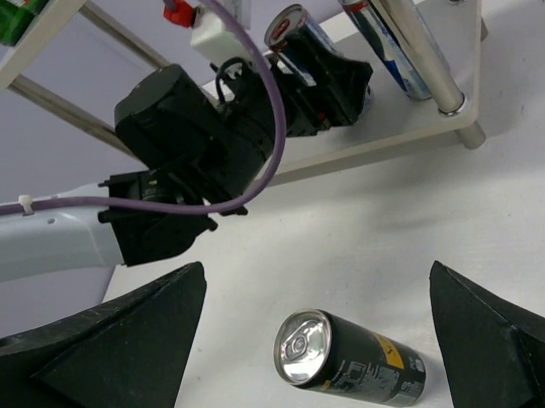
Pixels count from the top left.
(1) Do you know how wide the black can at x=327, y=354 is?
Solution: 5.2 cm
(2) what is distance of the black can at x=327, y=354 to the camera
Solution: 26.5 cm
